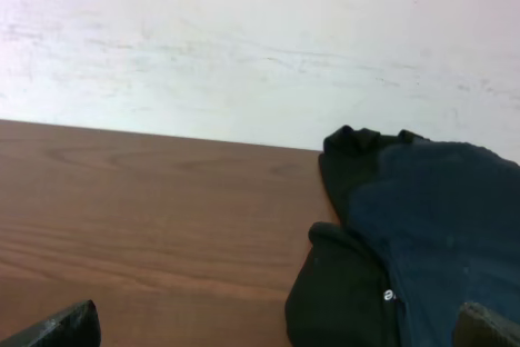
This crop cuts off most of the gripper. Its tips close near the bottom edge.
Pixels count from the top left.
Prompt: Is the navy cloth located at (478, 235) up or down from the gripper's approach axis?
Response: down

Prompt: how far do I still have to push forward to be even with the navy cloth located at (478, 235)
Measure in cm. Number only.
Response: 21.0

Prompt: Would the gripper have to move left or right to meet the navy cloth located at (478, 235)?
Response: right

